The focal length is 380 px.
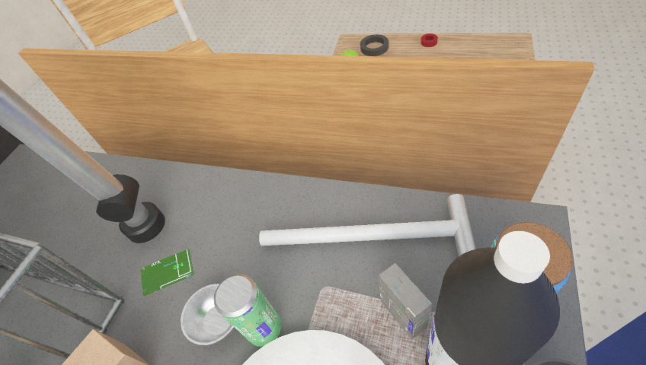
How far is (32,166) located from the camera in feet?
2.825

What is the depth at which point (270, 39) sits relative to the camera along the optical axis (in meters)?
2.461

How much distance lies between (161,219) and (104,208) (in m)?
0.103

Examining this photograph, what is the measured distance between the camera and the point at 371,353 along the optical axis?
49.9 cm

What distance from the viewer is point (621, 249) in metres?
1.307

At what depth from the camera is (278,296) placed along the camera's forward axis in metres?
0.584

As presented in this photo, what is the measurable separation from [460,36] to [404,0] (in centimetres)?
122.8

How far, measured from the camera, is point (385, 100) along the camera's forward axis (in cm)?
73.9

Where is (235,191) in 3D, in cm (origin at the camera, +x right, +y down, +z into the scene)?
(-16.5, 1.7, 72.6)

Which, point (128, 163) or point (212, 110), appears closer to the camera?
point (128, 163)

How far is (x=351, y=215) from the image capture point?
65.4 cm

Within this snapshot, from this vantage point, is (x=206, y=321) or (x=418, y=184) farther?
(x=418, y=184)

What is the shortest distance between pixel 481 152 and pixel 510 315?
57.2cm

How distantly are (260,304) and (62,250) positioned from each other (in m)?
0.467

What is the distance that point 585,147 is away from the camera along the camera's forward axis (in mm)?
1582

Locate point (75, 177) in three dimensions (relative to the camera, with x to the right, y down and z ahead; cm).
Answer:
(-35.9, -0.7, 55.4)

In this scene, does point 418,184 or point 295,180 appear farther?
point 418,184
